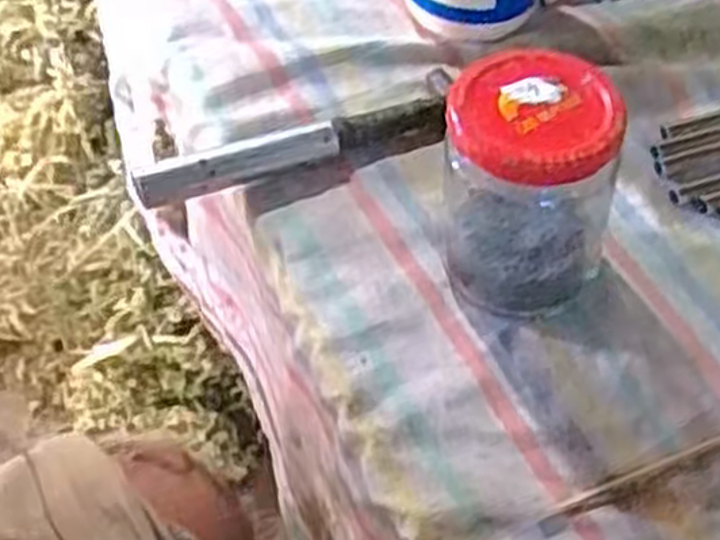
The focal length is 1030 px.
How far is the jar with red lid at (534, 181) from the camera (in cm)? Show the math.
Edge pixels: (530, 48), (530, 315)
Real span ≈ 10.6 cm
Apparent span = 315 - 48 = 267 px
Distance from the camera = focal length * real span / apparent span = 1030 * 10.6 / 267 = 40.9 cm
